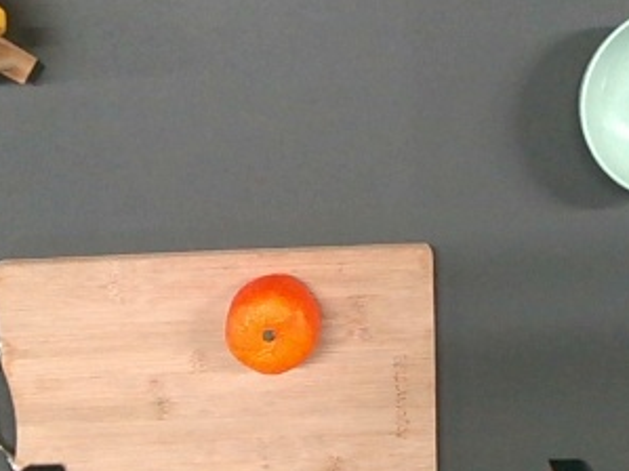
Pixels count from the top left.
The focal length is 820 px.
By true physical size, the smaller of the cutting board at (184, 448) and the orange at (274, 322) is the orange.
the way the cutting board at (184, 448) has to move sideways to be horizontally centred in the shot: right.
Toward the cutting board at (184, 448), the orange at (274, 322) must move in the image in this vertical direction: down.
